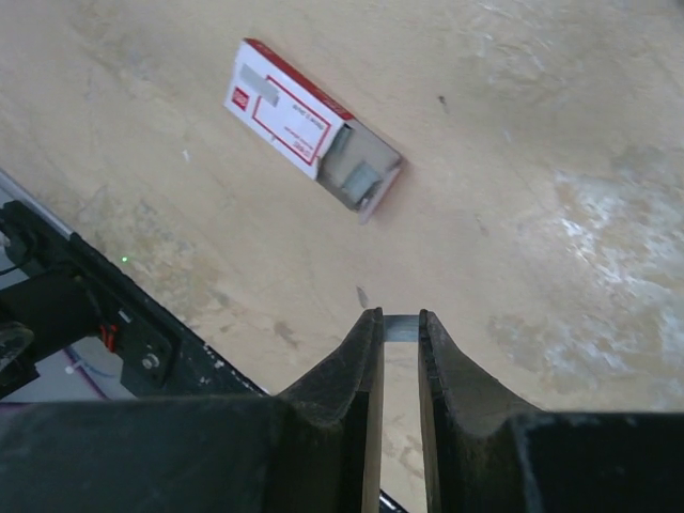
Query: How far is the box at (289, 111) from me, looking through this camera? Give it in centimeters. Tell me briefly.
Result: The distance from the camera to the box at (289, 111) is 24 centimeters.
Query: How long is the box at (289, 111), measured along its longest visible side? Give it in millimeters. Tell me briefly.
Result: Tip to tip, the box at (289, 111) measures about 102 millimeters.
